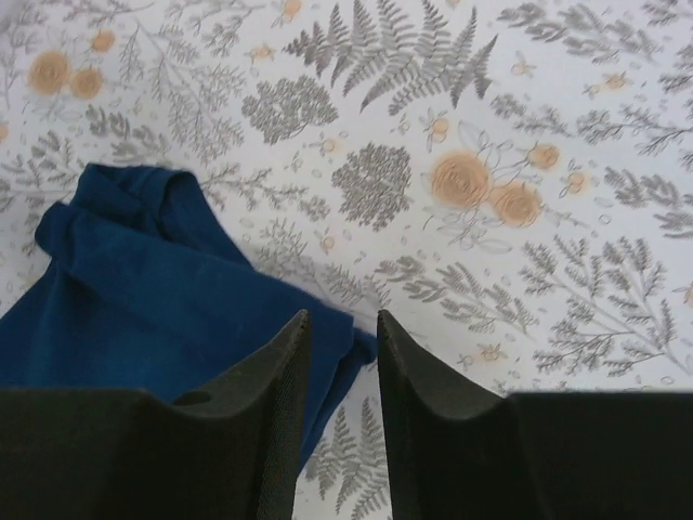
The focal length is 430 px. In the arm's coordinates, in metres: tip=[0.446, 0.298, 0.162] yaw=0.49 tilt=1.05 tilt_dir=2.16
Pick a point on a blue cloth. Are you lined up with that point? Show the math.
Blue cloth: pixel (147, 300)
Going straight down, the gripper lands at: (381, 328)
Offset right in the picture ≈ -0.140 m
Offset up in the picture ≈ 0.016 m
Picture right, in the arm's axes = (cos(yaw), sin(yaw)) = (cos(0.49), sin(0.49)) = (0.882, 0.471)
Picture up, in the arm's axes = (-sin(yaw), cos(yaw)) = (-0.471, 0.882)
Move = offset right · picture right + offset up · picture up = -0.140 · (0.882, 0.471) + 0.016 · (-0.471, 0.882) = (-0.131, -0.052) m
Target = tip + move = (0.446, 0.298) + (-0.131, -0.052) = (0.315, 0.246) m
Distance to move = √((-0.131)² + (-0.052)²) = 0.141 m
Lined up (within 0.02 m)? 0.141 ≥ 0.02, so no
